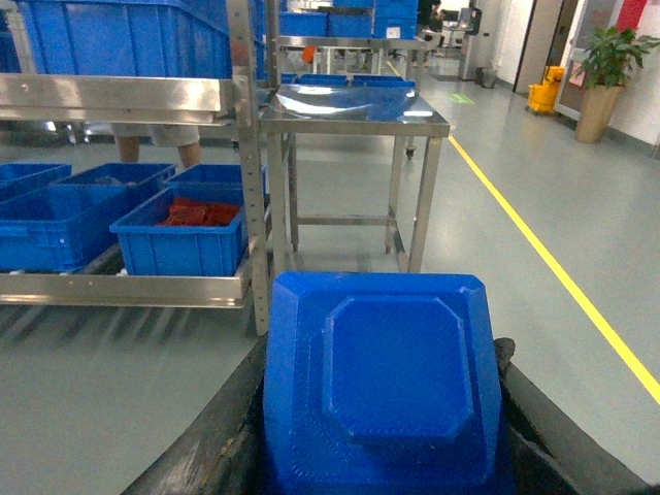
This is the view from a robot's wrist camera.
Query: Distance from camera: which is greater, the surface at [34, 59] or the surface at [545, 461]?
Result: the surface at [34, 59]
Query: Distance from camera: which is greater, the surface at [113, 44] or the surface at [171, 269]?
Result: the surface at [171, 269]
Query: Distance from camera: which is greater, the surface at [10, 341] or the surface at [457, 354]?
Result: the surface at [10, 341]
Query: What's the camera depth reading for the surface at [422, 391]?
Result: 66 millimeters
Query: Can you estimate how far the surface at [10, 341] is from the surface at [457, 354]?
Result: 1884 millimeters
